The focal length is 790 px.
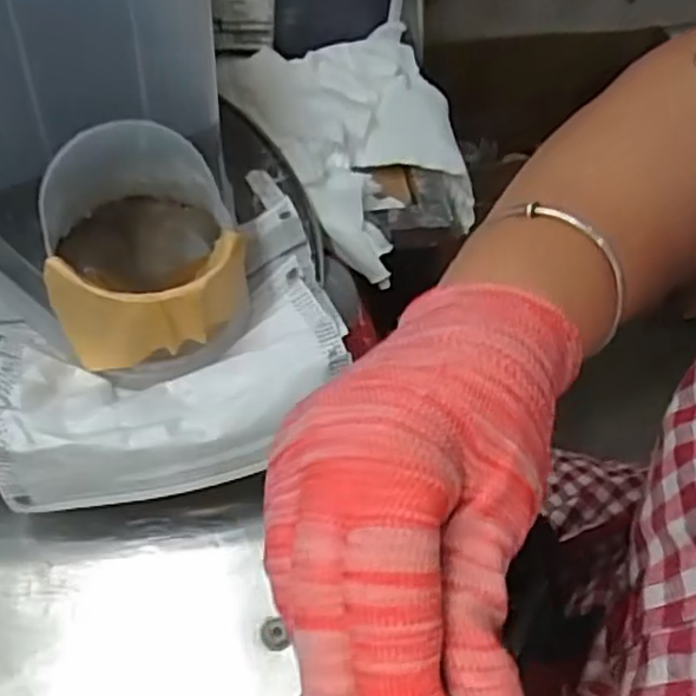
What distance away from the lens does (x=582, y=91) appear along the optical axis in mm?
1378

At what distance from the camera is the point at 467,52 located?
4.012ft

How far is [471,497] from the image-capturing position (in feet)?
0.66

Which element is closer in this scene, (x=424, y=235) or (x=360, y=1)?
(x=424, y=235)

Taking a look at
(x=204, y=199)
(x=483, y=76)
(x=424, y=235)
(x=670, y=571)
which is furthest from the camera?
(x=483, y=76)

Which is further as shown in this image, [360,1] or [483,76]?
[483,76]

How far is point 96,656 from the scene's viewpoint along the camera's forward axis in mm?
357

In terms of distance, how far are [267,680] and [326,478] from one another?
194mm

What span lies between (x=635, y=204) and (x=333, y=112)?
0.958ft

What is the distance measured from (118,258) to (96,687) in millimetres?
201

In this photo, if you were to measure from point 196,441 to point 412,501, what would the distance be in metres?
0.20

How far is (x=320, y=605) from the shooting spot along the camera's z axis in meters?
0.19

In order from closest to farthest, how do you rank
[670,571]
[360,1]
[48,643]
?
[670,571], [48,643], [360,1]

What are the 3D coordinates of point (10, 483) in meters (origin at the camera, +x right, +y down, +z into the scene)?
(-0.153, 0.061, 0.369)

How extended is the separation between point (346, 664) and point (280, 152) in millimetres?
371

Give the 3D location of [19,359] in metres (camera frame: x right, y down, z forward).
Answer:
(-0.151, 0.005, 0.375)

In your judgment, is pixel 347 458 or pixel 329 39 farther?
pixel 329 39

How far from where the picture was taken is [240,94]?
53.9 cm

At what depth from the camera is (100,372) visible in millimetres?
395

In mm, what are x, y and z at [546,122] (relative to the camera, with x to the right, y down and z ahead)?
(356, -404, 1395)

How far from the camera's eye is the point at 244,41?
0.57 metres

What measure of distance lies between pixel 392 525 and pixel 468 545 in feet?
0.09

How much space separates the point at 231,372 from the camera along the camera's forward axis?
0.38 metres
